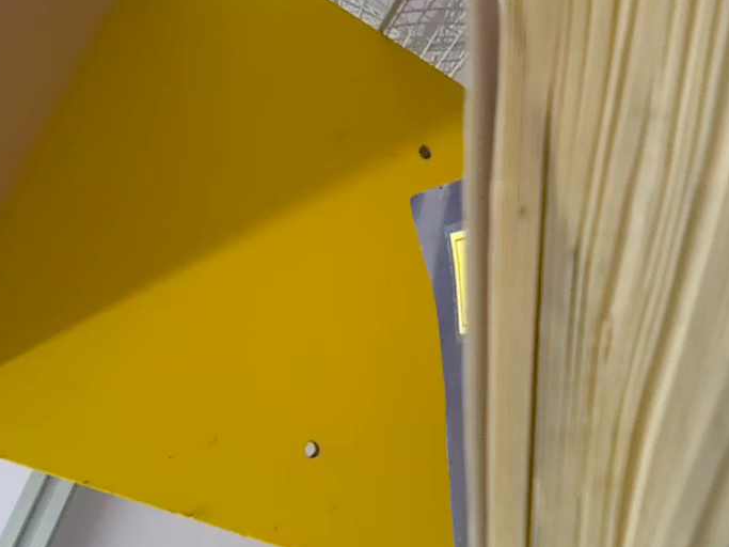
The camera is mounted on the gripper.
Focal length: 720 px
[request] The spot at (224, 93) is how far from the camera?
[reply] The spot at (224, 93) sits about 307 millimeters away.
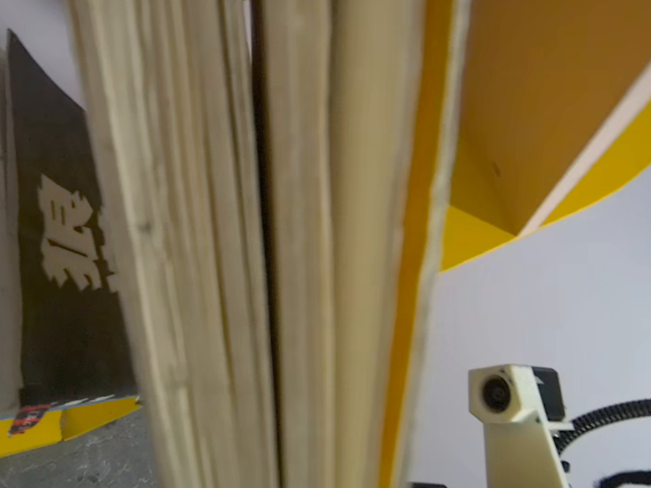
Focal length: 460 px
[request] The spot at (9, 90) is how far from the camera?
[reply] The spot at (9, 90) sits about 175 millimeters away.
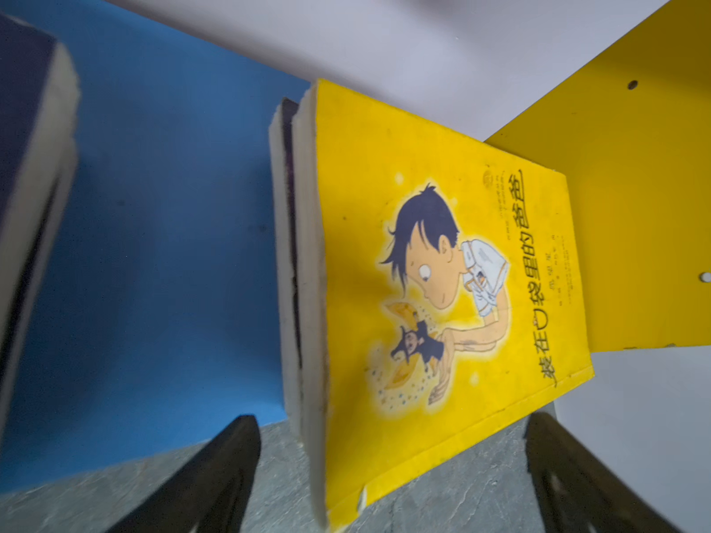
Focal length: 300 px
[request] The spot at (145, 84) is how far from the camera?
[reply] The spot at (145, 84) sits about 163 millimeters away.
